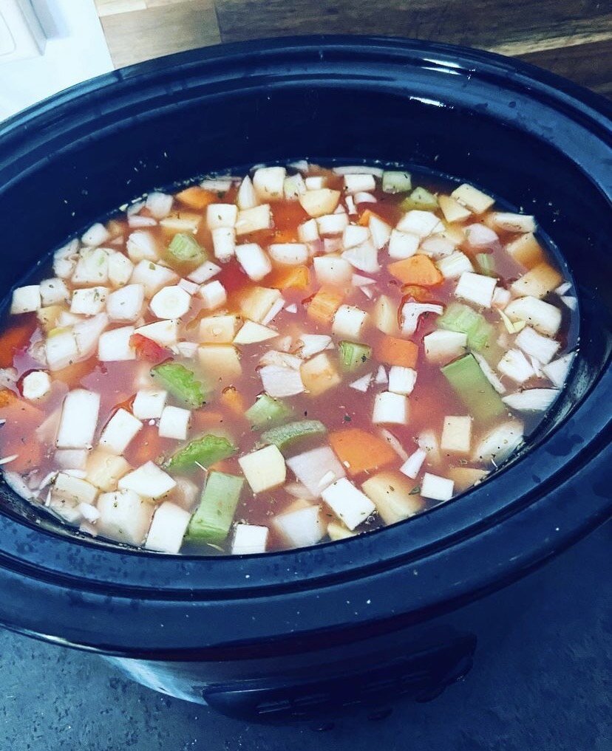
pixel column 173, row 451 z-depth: 42.7 centimeters.
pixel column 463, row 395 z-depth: 43.1 centimeters.
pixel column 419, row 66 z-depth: 46.4 centimeters.
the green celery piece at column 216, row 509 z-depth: 40.4 centimeters.
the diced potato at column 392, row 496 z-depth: 40.4 centimeters.
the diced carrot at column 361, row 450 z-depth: 42.0 centimeters.
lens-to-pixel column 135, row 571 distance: 33.4 centimeters.
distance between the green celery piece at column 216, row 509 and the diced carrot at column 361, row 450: 6.4 centimeters.
